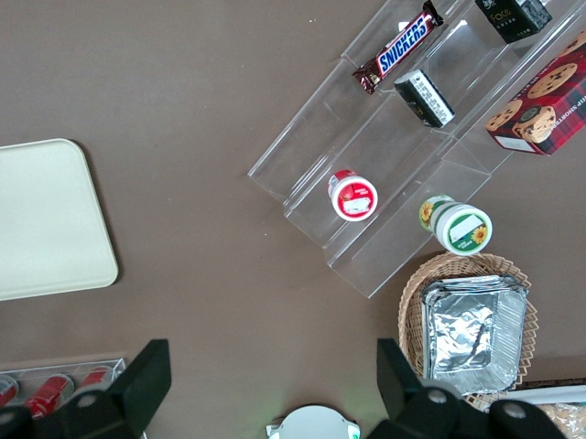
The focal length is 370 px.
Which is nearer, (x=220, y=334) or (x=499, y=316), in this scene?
(x=499, y=316)

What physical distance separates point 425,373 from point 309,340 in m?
0.208

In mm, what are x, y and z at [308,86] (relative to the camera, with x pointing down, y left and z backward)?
(-197, -14, -547)

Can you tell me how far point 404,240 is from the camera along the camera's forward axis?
535 mm

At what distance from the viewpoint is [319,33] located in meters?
0.528

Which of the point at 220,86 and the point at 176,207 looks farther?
the point at 176,207

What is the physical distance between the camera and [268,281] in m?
0.635

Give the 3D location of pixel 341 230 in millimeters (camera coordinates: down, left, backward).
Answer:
(21, -69, -584)

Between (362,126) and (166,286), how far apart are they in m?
0.425

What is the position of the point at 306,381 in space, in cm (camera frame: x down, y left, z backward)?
(31.6, -1.5, -69.6)

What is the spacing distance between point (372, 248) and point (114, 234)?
421 mm

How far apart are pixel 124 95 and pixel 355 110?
1.141 ft

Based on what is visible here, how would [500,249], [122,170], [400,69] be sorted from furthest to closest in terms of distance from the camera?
1. [500,249]
2. [122,170]
3. [400,69]

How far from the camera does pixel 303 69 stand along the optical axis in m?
0.541

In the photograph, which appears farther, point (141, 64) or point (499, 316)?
point (499, 316)

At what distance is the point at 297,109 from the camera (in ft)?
1.822

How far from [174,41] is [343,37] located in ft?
0.800

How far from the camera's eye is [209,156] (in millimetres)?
572

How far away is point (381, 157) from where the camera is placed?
585 mm

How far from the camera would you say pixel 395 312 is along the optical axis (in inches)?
26.07

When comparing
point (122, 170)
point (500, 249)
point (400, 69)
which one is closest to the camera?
point (400, 69)

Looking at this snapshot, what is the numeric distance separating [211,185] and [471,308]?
1.516 feet

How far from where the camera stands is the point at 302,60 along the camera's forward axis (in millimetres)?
537
